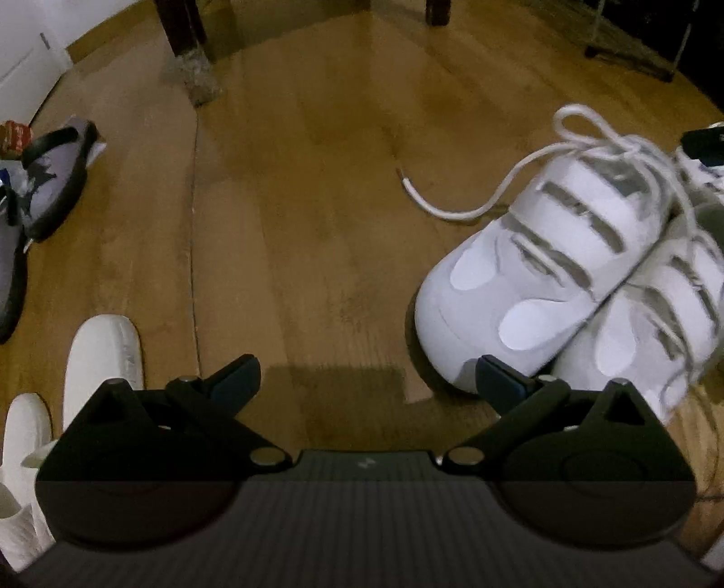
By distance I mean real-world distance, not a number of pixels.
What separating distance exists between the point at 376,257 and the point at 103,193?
1.235 feet

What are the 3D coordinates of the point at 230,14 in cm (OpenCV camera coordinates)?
(-36.0, -72.9, 63.2)

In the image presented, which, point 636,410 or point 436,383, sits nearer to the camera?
point 636,410

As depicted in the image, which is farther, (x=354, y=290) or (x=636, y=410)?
(x=354, y=290)

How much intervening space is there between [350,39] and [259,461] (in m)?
0.56

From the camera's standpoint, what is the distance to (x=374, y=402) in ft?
0.66

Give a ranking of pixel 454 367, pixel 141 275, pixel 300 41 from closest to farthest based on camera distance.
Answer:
pixel 454 367 → pixel 141 275 → pixel 300 41

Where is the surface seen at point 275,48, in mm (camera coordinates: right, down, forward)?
(-148, -396, 447)

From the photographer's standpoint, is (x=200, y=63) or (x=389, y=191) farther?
(x=200, y=63)

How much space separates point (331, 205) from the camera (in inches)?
10.70

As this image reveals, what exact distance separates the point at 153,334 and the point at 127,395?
7.80 inches

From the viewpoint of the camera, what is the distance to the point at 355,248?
9.85 inches

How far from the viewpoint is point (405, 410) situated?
19.5 cm

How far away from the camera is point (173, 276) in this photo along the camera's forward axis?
0.26 meters

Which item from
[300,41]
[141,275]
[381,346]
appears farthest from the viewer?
[300,41]

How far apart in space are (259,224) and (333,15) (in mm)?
534

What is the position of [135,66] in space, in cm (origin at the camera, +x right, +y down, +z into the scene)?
(-58.3, -56.0, 57.2)

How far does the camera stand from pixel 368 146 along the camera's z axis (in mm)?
300

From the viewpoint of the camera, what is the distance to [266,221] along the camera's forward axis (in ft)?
0.89

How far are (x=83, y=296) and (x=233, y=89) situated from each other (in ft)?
1.10

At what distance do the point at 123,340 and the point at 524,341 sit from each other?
0.933ft

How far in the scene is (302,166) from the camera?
0.30 metres

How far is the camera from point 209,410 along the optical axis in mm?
79
